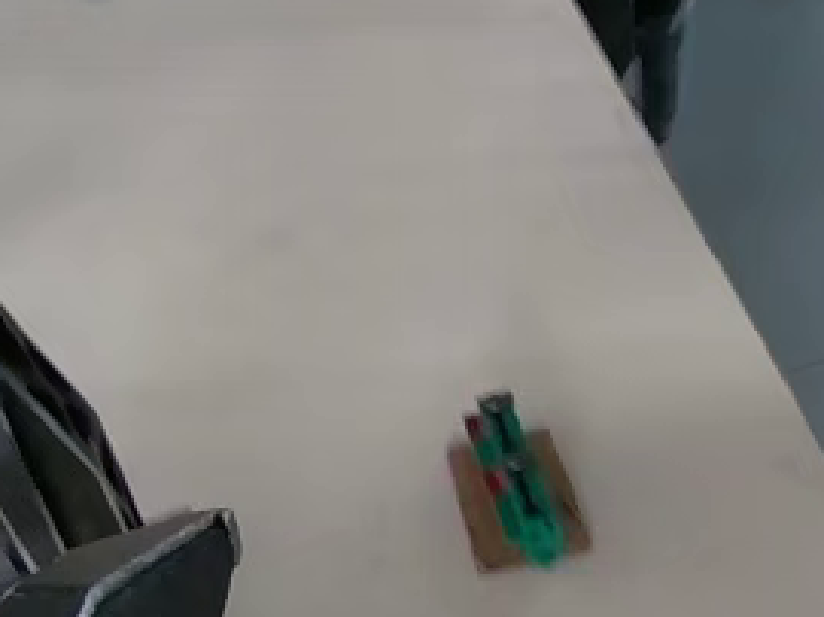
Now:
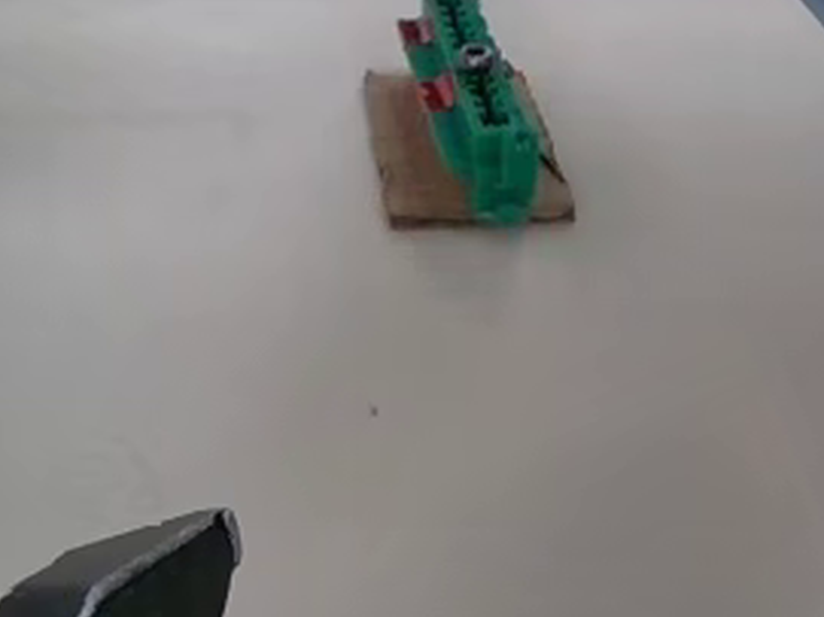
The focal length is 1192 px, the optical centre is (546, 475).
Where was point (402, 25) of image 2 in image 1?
[467, 422]
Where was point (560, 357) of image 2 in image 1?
out of view
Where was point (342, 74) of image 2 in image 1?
[436, 448]
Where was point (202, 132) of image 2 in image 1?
[354, 513]
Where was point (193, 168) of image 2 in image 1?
[351, 545]
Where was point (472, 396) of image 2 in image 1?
out of view
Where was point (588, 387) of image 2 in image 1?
out of view
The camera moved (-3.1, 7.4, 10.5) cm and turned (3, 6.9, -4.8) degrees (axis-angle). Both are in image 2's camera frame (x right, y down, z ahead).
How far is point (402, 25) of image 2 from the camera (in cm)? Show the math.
In image 1: (467, 422)
Lens distortion: small
Without the rotation = (467, 422) rotated by (-3, -6.9, 4.8) degrees = (323, 472)
Shift in y = 472 − 25 = 447 px
Pixels from centre = 472 − 475 = -3 px
Depth = (focal length × move down − pixels from centre × move ahead) ÷ shift = (1192 × 7.4 − (-3) × 10.5) ÷ 447 = (8820.8 − (-31.5)) ÷ 447 = 8852.3 ÷ 447 = 19.8 cm
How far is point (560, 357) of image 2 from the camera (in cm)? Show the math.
In image 1: out of view, so can't triangulate
Depth by eye ≈ 16.0 cm
